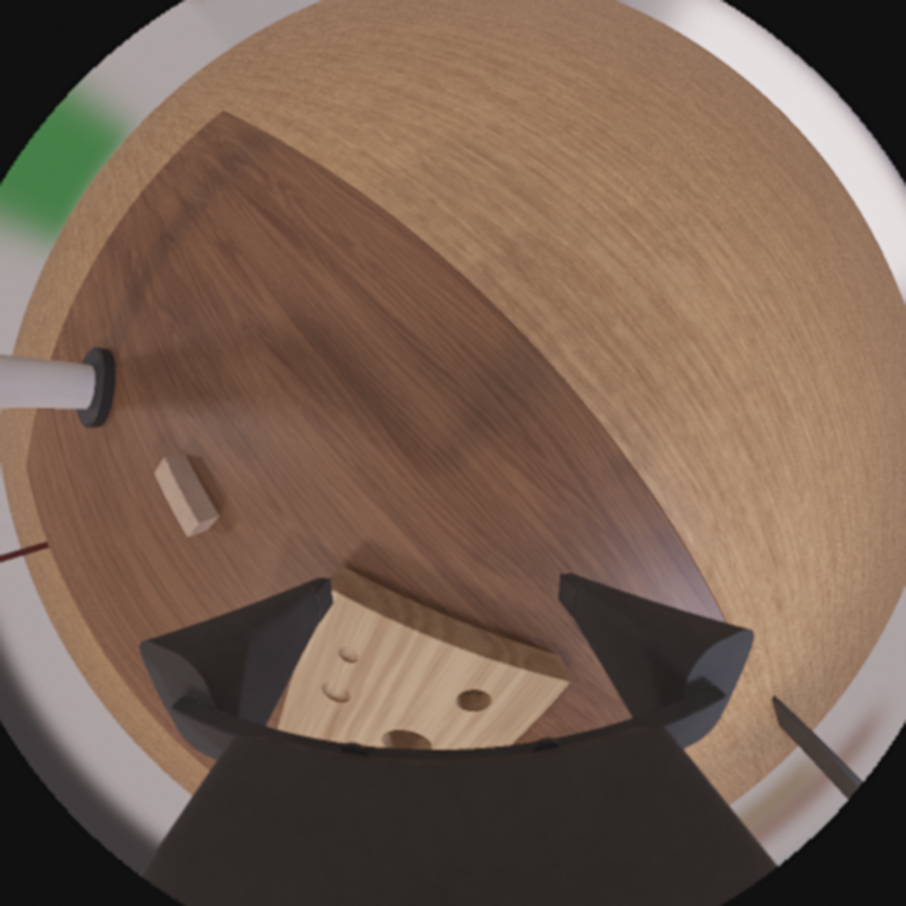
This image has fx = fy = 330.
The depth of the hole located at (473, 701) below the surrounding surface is 2 cm.
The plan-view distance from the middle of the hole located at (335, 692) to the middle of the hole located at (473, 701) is 10 cm.
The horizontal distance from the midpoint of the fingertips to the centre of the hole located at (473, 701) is 10 cm.
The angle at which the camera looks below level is 86 deg.
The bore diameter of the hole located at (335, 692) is 2 cm.
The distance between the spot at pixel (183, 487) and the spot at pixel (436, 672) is 22 cm.
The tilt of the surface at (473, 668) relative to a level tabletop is 0 deg.
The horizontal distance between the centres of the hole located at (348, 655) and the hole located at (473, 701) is 9 cm.
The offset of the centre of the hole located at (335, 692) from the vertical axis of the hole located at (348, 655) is 4 cm.
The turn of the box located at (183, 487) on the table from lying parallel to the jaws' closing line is 53 deg.
